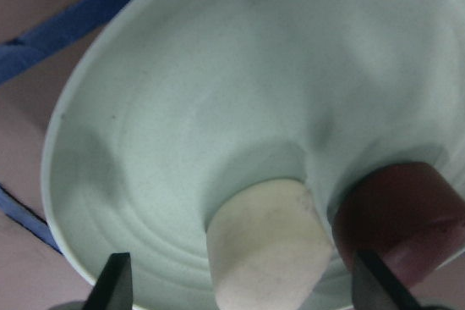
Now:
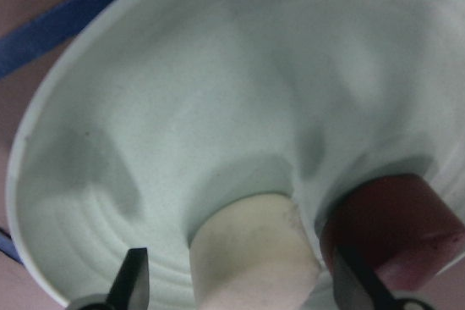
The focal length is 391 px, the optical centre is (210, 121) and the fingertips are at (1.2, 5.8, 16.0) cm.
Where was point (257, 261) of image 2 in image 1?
[272, 240]
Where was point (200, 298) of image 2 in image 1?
[217, 277]
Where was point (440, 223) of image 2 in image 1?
[450, 209]
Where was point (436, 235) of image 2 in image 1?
[446, 220]
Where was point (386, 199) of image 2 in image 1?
[397, 185]
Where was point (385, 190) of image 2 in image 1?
[396, 177]
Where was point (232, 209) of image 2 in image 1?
[248, 193]
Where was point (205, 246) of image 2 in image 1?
[221, 229]
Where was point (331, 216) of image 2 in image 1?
[344, 203]
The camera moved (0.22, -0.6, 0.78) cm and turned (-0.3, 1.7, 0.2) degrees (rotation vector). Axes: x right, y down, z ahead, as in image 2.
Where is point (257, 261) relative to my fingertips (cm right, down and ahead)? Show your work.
Same point in image 1: (272, 240)
Lens distortion: small
With the camera's turn undone = (272, 240) rotated by (0.3, -1.7, -0.2) degrees = (260, 237)
Disparity in y = 237 - 261 = -24 px
Pixels from centre = 237 - 121 = 116 px
Depth = (focal length * move down - pixels from centre * move ahead) / disparity = (391 * (-0.6) - 116 * 0.78) / (-24) = (-234.6 - 90.48) / (-24) = -325.08 / (-24) = 13.5 cm
Right of the camera = (x - centre x) * depth / focal length = (257 - 210) * 13.5 / 391 = 1.6 cm
Down from the camera = (y - centre y) * depth / focal length = (261 - 121) * 13.5 / 391 = 4.8 cm
Offset = (right, down, depth) - fingertips = (1.6, 4.8, 13.5) - (1.2, 5.8, 16.0) = (0.4, -1.0, -2.5) cm
Between the fingers? maybe
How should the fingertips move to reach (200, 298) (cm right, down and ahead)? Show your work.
Same point in image 1: (217, 277)
Lens distortion: small
With the camera's turn undone = (217, 277) rotated by (0.3, -1.7, -0.2) degrees = (206, 275)
Disparity in y = 275 - 298 = -23 px
Pixels from centre = 275 - 121 = 154 px
Depth = (focal length * move down - pixels from centre * move ahead) / disparity = (391 * (-0.6) - 154 * 0.78) / (-23) = (-234.6 - 120.12) / (-23) = -354.72 / (-23) = 15.4 cm
Right of the camera = (x - centre x) * depth / focal length = (200 - 210) * 15.4 / 391 = -0.4 cm
Down from the camera = (y - centre y) * depth / focal length = (298 - 121) * 15.4 / 391 = 7.0 cm
Offset = (right, down, depth) - fingertips = (-0.4, 7.0, 15.4) - (1.2, 5.8, 16.0) = (-1.6, 1.2, -0.6) cm
Between the fingers? maybe
